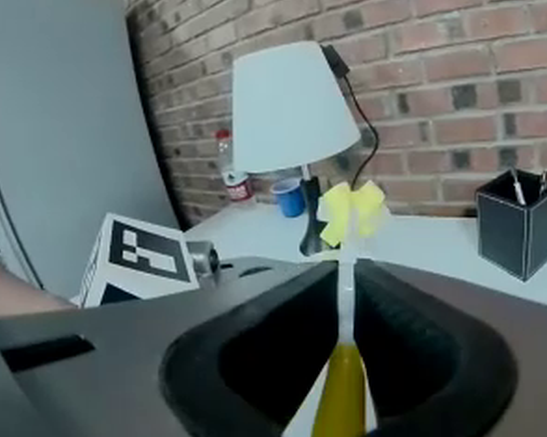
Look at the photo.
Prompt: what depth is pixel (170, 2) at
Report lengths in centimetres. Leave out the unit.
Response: 70.4

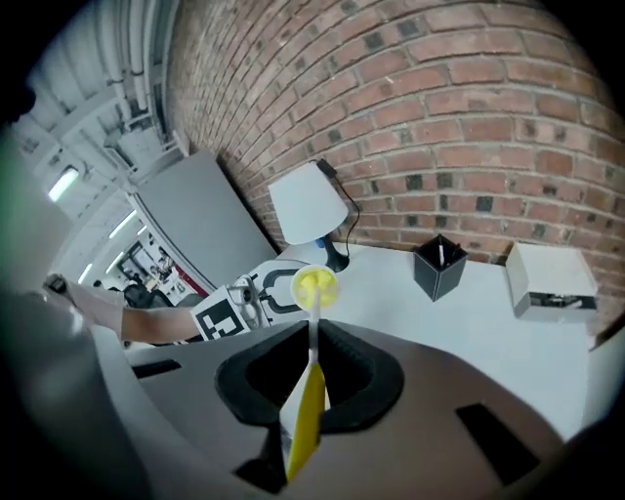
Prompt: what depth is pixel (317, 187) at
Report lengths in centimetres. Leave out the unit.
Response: 35.0

